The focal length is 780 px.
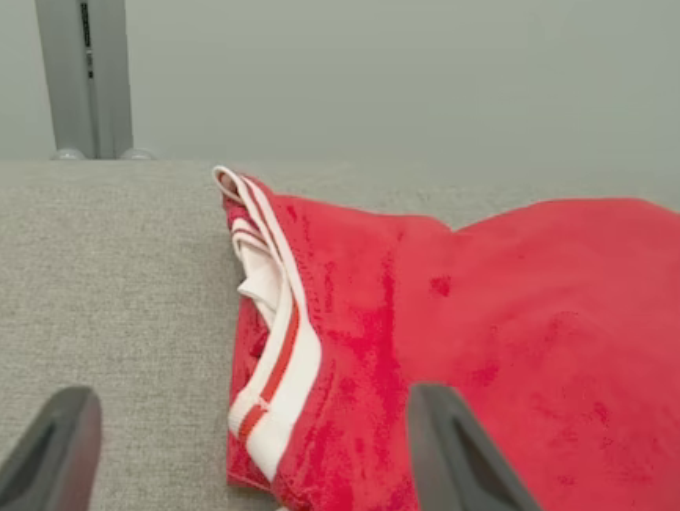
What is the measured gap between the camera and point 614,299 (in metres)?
0.245

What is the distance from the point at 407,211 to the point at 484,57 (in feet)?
1.276

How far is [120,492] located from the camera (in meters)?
0.194

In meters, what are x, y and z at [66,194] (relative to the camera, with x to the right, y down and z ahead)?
(-0.119, -0.027, 0.329)

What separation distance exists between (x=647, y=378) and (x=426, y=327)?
59 mm

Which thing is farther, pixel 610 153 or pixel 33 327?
pixel 610 153

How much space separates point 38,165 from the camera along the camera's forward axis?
35.3 centimetres

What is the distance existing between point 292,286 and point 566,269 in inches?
3.50

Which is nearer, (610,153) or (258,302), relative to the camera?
(258,302)

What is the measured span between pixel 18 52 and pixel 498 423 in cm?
58.2

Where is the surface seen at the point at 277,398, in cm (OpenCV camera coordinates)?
(-1.6, 3.5, 19.0)

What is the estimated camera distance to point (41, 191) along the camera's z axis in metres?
0.330

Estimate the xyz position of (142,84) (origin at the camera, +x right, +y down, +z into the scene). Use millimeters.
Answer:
(-172, -148, 672)

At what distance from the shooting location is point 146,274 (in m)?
0.278

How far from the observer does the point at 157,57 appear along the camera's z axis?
0.663 metres

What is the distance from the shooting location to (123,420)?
0.215 m

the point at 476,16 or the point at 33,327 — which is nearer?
the point at 33,327

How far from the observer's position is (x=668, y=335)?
0.231m

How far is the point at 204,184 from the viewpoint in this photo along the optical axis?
1.133 feet

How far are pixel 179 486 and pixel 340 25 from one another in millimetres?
534

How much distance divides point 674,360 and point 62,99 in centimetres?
58.2
